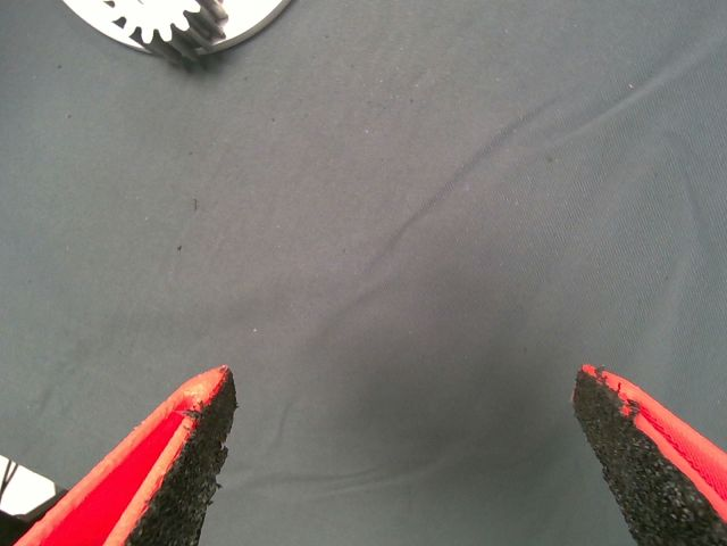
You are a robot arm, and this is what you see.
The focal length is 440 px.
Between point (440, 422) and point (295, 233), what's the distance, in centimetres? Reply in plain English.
A string stretched from point (440, 422) to point (295, 233) would measure 11.9cm.
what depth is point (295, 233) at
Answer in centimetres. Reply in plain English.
Point (295, 233) is at a depth of 21.3cm.
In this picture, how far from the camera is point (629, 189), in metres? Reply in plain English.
Point (629, 189) sits 0.204m from the camera.
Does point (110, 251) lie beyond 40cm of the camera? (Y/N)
N
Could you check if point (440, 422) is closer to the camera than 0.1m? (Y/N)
N
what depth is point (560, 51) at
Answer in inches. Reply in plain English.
Measured from the camera, point (560, 51) is 7.8in away.
